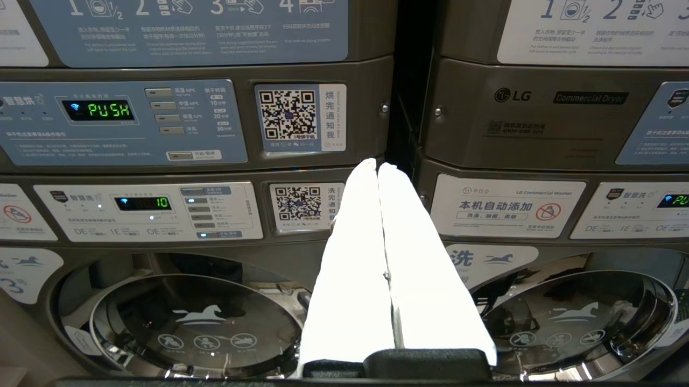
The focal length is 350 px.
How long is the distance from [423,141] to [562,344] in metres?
0.619

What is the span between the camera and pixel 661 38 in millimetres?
345

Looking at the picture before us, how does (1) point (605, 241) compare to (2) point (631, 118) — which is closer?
(2) point (631, 118)

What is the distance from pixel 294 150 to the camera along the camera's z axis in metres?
0.434

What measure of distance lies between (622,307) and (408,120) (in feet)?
1.927

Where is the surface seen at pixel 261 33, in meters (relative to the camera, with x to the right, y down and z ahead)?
(-0.082, -0.161, 0.342)

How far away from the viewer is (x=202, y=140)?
0.410m

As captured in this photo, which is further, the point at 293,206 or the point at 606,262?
the point at 606,262

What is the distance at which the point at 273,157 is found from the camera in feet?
1.427

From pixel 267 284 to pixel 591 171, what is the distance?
514mm

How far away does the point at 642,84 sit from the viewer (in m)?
0.375

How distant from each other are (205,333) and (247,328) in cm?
9.1

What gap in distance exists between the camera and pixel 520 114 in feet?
1.317

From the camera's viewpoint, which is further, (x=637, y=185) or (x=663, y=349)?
(x=663, y=349)

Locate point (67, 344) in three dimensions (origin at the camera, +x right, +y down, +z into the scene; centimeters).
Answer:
(-58.5, 30.5, 73.7)

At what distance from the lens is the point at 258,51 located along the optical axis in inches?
13.87

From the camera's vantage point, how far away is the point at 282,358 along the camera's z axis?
0.791 meters

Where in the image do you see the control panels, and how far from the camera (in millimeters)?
[124, 121], 393 millimeters
